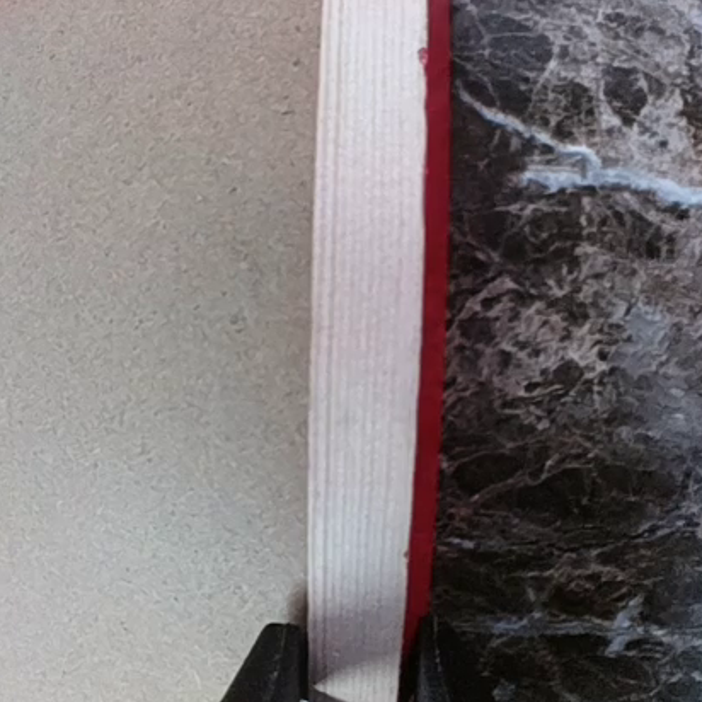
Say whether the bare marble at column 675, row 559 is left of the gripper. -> no
